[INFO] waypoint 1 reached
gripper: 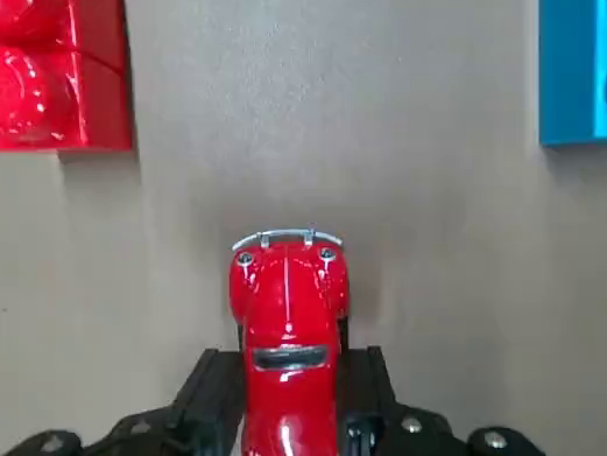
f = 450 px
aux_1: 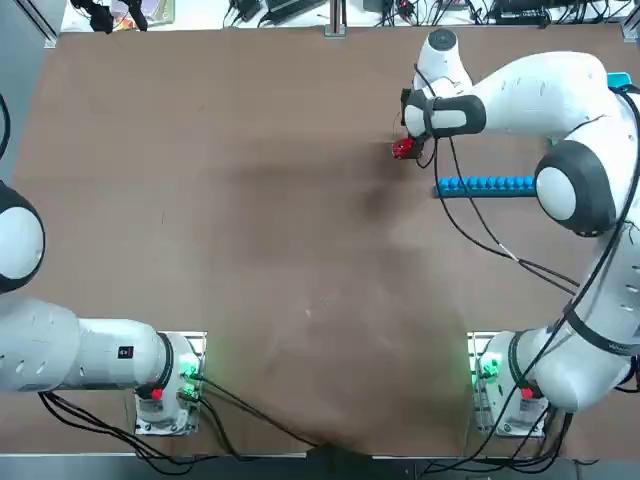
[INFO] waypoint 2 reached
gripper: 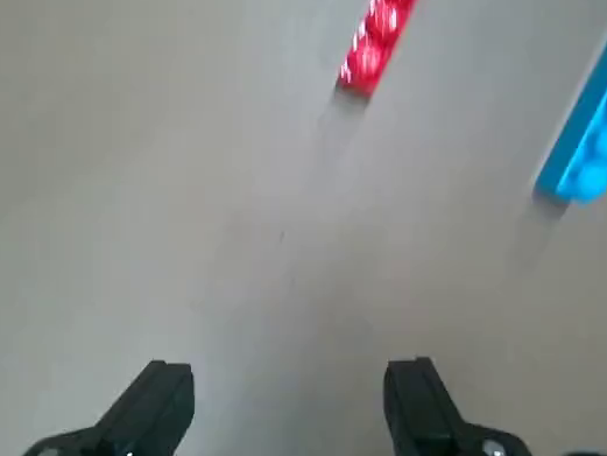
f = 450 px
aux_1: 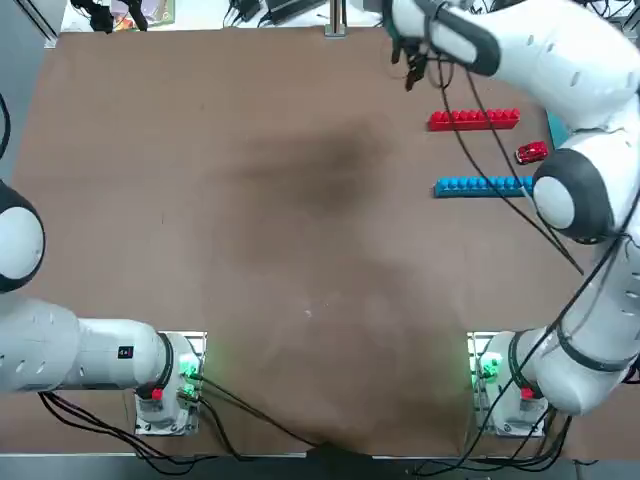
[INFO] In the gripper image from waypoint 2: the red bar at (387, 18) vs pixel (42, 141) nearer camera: the red bar at (387, 18)
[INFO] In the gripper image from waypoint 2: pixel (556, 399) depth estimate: 41.0 cm
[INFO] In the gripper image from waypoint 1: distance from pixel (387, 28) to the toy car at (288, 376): 13.7 cm
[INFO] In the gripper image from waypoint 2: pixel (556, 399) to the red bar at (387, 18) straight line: 36.9 cm
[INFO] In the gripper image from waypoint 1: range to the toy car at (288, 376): 13.2 cm
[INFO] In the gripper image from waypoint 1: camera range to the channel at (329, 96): 18.2 cm
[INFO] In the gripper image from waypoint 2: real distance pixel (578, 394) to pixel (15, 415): 52.0 cm
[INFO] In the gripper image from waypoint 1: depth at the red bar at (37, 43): 14.2 cm
